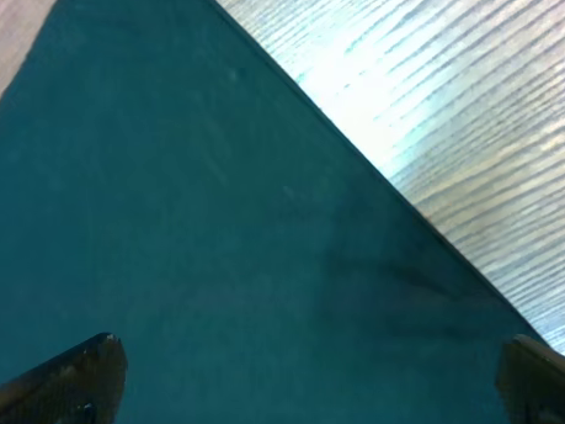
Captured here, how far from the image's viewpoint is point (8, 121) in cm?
36.4

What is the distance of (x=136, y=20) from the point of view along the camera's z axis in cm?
31.7

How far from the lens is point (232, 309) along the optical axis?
1.075 ft

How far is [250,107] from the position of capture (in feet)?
0.985

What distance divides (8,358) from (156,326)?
0.171 m

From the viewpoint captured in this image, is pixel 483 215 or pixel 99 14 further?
pixel 99 14

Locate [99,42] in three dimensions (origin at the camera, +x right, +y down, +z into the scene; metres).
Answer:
(-0.147, -0.136, 0.329)

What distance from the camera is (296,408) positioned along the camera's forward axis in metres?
0.324

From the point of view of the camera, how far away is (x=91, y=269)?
361 mm

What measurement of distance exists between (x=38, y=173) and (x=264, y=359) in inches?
9.96

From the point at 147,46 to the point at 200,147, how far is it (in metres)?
0.089

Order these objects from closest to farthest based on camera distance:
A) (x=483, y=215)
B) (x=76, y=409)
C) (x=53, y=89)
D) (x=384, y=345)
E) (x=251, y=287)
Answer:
(x=76, y=409), (x=483, y=215), (x=384, y=345), (x=251, y=287), (x=53, y=89)

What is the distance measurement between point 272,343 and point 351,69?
0.217m

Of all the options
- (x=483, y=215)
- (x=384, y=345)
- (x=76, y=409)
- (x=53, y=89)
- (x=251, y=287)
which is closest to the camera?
(x=76, y=409)

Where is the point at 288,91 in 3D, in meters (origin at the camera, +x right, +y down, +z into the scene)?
(0.005, -0.088, 0.291)

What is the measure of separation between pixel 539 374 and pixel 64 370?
91mm

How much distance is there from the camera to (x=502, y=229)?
0.860 feet

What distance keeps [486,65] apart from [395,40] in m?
0.062

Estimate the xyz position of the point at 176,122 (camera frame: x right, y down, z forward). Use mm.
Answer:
(-82, -70, 319)

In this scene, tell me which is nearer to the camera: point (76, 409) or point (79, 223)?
point (76, 409)

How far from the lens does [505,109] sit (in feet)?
0.827

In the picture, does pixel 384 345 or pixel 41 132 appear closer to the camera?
pixel 384 345

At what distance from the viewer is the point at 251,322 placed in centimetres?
32.4
